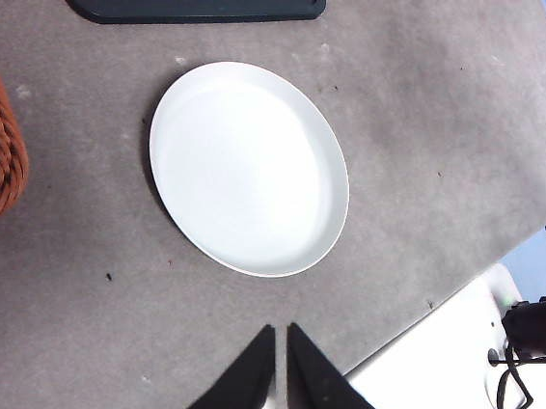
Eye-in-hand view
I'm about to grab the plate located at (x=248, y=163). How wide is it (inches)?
7.3 in
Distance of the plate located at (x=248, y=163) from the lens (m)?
0.373 m
